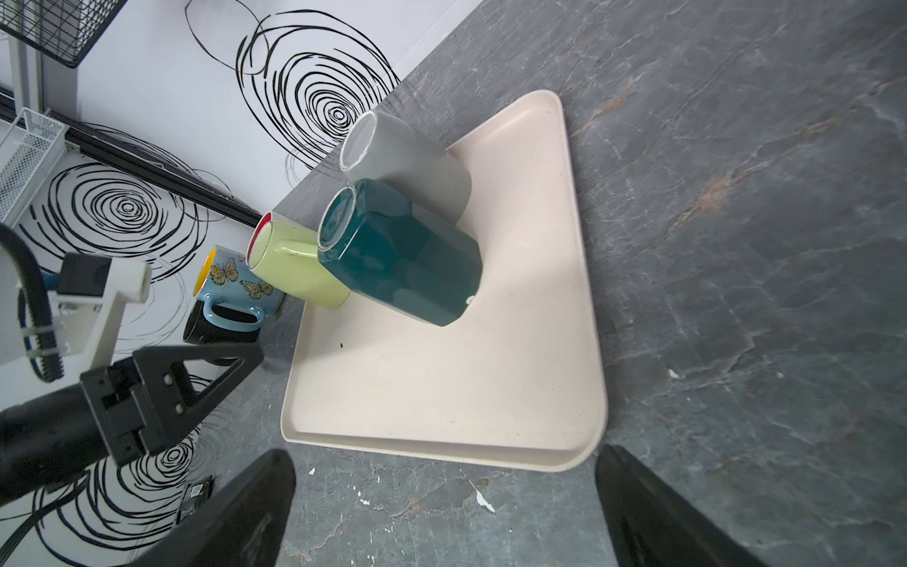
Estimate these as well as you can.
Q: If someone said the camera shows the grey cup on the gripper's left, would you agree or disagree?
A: Agree
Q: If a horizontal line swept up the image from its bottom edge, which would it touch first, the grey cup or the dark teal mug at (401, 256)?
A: The dark teal mug
